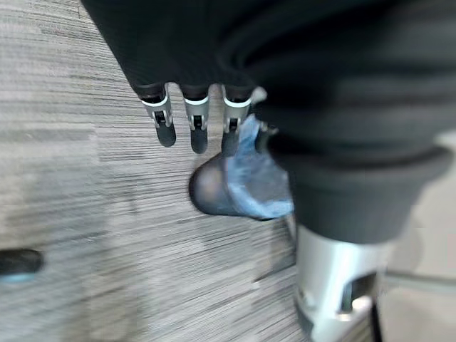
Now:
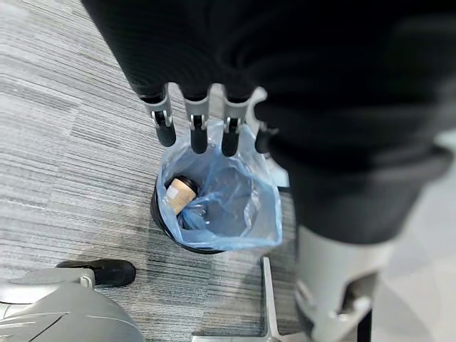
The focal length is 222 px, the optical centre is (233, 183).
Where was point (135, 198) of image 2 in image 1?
[175, 196]
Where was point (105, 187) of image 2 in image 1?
[148, 197]
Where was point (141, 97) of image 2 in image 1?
on the gripper
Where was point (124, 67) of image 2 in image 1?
on the gripper
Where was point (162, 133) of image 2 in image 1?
on the gripper
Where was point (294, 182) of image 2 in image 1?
on the gripper
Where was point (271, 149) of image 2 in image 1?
on the gripper
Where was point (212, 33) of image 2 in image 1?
on the gripper
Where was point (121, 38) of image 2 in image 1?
on the gripper
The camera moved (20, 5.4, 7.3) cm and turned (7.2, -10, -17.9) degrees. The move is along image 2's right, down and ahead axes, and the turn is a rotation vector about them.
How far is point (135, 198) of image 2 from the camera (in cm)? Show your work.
Same point in image 1: (175, 196)
Lens distortion: small
Corrected for the turn = (175, 196) rotated by (-7.2, 10, 17.9) degrees = (209, 211)
Parallax in x = 209 − 135 = 74 px
Pixels from centre = 209 − 233 = -24 px
Depth = (focal length × move right − pixels from centre × move ahead) / parallax = (222 × 20 − (-24) × 7.3) / 74 = (4440 − (-175.2)) / 74 = 4615.2 / 74 = 62.4 cm
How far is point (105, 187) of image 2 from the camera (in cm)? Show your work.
Same point in image 1: (148, 197)
Lens distortion: small
Corrected for the turn = (148, 197) rotated by (-7.2, 10, 17.9) degrees = (185, 204)
Parallax in x = 185 − 105 = 80 px
Pixels from centre = 185 − 233 = -48 px
Depth = (focal length × move right − pixels from centre × move ahead) / parallax = (222 × 20 − (-48) × 7.3) / 80 = (4440 − (-350.4)) / 80 = 4790.4 / 80 = 59.9 cm
